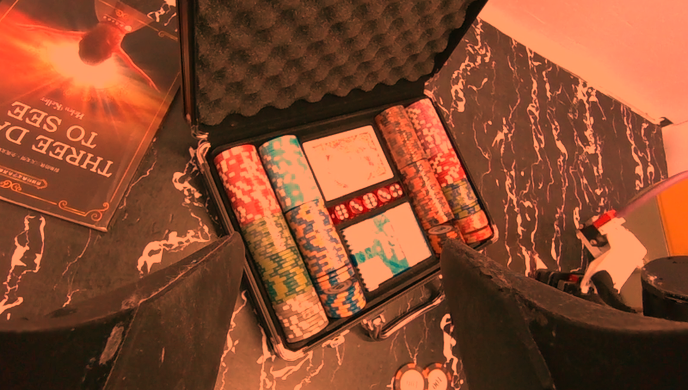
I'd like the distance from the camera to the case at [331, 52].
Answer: Roughly 13.2 in.
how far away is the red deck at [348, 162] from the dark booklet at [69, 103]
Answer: Roughly 10.2 in.
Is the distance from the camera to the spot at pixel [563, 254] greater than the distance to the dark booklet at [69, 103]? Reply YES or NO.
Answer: YES.
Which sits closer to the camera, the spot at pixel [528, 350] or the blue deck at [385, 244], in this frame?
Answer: The spot at pixel [528, 350].
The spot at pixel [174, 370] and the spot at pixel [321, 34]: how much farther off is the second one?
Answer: Roughly 8.6 in.
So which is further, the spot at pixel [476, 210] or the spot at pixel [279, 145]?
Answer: The spot at pixel [476, 210].
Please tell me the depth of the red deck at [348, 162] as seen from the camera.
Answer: Roughly 15.7 in.
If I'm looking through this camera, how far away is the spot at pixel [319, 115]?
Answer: Roughly 15.3 in.
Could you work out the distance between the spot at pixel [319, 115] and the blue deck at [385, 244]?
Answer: Roughly 5.9 in.
